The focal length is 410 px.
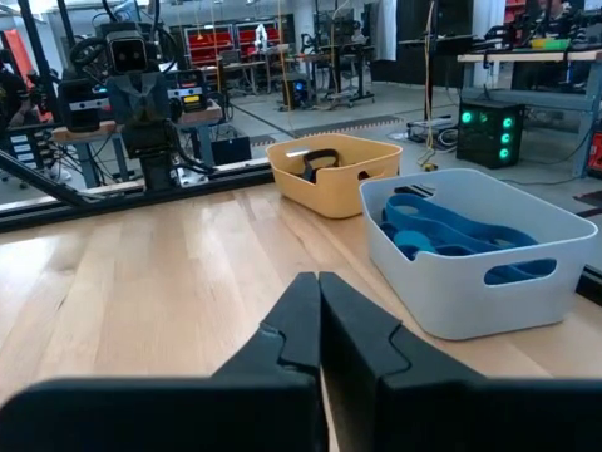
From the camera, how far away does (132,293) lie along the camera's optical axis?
0.442 metres

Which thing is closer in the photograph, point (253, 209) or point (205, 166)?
point (253, 209)

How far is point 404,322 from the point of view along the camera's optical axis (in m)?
0.366

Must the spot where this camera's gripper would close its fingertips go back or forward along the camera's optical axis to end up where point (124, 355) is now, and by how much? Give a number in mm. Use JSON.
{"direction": "forward", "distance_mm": 238}

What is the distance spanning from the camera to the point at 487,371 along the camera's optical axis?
0.307 m

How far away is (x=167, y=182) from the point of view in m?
0.724

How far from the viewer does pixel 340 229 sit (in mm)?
552

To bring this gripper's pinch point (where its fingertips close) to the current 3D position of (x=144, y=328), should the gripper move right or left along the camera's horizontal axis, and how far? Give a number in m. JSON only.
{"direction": "left", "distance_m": 0.153}

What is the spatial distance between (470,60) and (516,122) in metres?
0.614

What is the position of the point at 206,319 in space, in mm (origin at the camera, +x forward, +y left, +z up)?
(388, 91, -90)

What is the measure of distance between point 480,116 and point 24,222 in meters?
3.393

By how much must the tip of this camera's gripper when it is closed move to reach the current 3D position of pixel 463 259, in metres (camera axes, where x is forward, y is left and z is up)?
(0.187, -0.111, -0.005)

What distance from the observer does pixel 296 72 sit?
4.781 m

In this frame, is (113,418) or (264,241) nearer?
(113,418)

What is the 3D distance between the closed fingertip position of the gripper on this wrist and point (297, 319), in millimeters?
33

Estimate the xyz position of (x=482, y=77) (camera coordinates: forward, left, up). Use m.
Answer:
(3.666, -1.576, 1.298)

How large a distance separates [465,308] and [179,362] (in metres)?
0.233

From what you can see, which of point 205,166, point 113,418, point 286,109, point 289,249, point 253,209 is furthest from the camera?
point 286,109

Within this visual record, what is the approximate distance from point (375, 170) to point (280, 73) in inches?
175.12

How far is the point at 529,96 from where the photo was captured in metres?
3.208

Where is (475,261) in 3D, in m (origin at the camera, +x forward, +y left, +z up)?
(0.297, -0.123, -0.025)

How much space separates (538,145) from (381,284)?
3.857m

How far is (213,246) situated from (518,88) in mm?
3780

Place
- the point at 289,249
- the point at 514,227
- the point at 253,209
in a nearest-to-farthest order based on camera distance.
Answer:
the point at 514,227 < the point at 289,249 < the point at 253,209

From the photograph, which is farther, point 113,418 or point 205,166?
point 205,166

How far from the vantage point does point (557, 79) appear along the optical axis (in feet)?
10.797

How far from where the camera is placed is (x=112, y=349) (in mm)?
356
